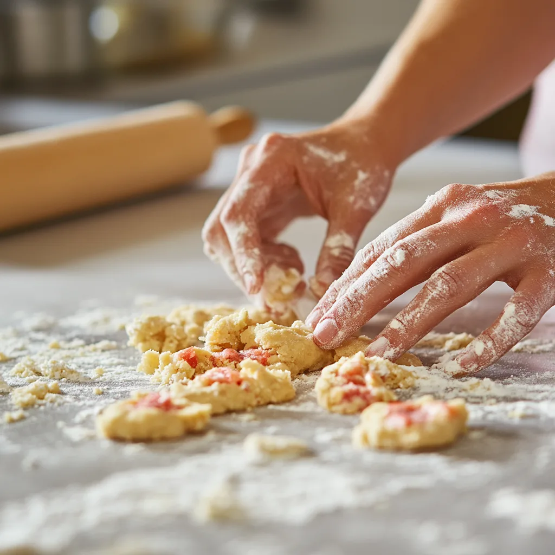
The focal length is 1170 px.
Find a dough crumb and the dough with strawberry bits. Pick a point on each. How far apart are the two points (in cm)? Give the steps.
Dough crumb: pixel (411, 424), depth ≈ 50.7 cm
Dough with strawberry bits: pixel (236, 387), depth ≈ 54.7 cm
Offset in the image plane ≈ 7.8 cm
Depth offset = 54.7 − 50.7 = 4.0 cm
Straight-line distance = √(offset in the image plane² + depth offset²) = √(7.8² + 4.0²) = 8.8 cm
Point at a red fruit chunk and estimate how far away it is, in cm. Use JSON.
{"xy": [220, 376], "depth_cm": 55.3}
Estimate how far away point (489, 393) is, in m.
0.557
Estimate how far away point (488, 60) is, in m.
0.773
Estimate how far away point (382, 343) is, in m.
0.574
